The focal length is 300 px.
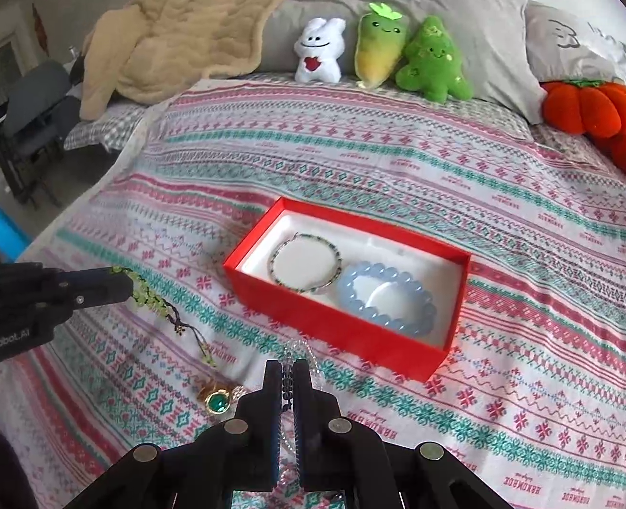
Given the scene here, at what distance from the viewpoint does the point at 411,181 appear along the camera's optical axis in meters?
0.345

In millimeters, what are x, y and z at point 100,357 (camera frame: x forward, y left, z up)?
(220, 208, -95)

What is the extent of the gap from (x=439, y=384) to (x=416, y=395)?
0.83 inches

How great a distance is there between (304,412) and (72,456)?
0.815 feet

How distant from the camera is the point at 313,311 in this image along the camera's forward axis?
0.202 meters

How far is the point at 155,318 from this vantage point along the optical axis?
0.245 metres

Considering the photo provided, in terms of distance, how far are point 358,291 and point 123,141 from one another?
33.54 inches

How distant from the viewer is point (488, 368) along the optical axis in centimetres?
19.6

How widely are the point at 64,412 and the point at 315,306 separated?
0.260m

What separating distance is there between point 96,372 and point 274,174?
30.5 cm

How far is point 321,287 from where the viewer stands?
8.71 inches

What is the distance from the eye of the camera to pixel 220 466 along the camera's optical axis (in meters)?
0.055

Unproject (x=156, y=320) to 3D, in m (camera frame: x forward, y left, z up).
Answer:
(0.243, 0.146, -0.059)

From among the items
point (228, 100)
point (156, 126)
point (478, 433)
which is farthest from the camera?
point (156, 126)

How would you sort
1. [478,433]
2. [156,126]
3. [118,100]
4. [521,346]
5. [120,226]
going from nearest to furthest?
[478,433], [521,346], [120,226], [156,126], [118,100]

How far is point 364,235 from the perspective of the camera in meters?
0.247

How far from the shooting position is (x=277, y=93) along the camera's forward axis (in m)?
0.491

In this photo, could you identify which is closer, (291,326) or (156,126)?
(291,326)

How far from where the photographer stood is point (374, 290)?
217 mm

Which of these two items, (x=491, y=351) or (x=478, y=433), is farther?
(x=491, y=351)

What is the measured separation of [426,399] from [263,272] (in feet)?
0.535

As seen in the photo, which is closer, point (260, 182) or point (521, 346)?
point (521, 346)

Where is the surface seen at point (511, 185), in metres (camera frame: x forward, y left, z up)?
(0.322, -0.265, 0.100)
